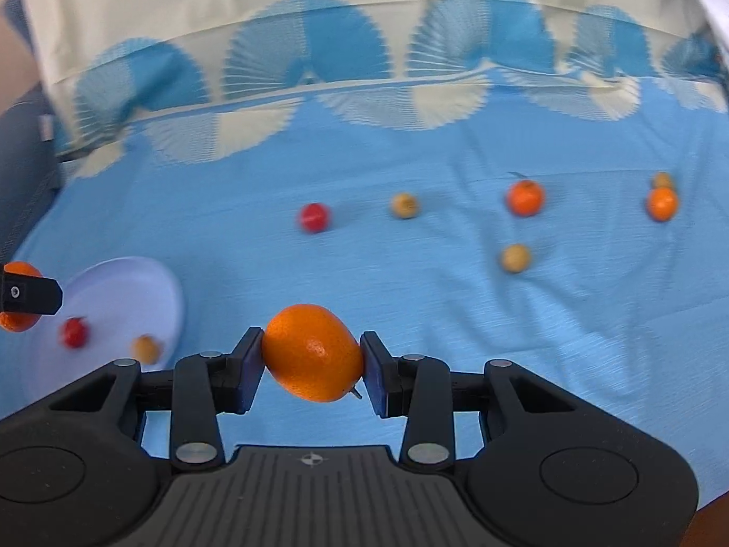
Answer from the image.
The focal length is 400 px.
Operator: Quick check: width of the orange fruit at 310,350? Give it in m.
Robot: 0.029 m.
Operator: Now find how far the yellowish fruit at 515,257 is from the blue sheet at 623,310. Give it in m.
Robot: 0.115 m.
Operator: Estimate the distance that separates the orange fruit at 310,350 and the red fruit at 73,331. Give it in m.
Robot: 0.331 m.
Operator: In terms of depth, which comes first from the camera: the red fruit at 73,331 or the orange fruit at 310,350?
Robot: The orange fruit.
